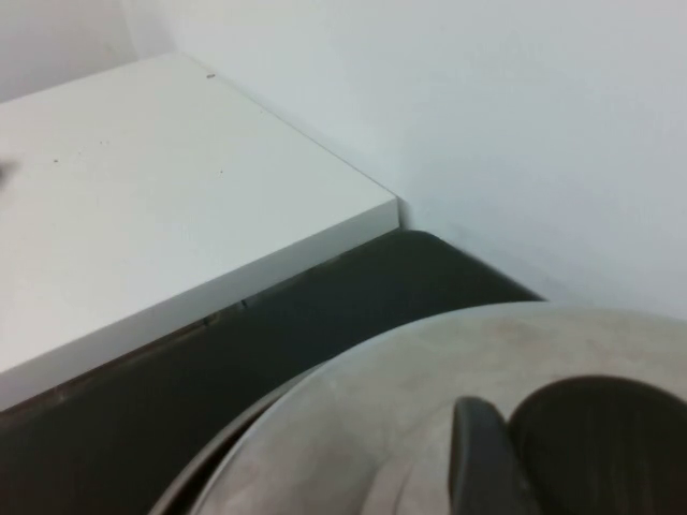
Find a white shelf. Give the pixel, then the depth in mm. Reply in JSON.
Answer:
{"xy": [162, 215], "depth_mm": 638}

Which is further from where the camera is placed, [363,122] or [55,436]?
[363,122]

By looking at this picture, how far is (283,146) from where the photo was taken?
2.399 feet

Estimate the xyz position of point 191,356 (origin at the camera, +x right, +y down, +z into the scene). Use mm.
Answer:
(-108, 61, 468)

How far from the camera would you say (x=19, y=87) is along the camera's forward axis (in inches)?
44.14

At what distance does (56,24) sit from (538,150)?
3.200 feet

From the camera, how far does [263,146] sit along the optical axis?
0.74 meters

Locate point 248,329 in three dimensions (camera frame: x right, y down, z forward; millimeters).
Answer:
(-69, 44, 485)

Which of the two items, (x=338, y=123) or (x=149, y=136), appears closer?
(x=338, y=123)

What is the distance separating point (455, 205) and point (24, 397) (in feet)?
1.23

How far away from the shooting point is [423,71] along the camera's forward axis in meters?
0.52

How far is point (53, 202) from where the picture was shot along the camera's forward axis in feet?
2.24

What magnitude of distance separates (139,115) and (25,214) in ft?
0.78

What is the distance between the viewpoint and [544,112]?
430mm

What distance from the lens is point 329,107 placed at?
673 mm

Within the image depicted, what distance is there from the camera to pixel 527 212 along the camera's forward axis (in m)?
0.48

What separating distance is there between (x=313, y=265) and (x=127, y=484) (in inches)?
10.67
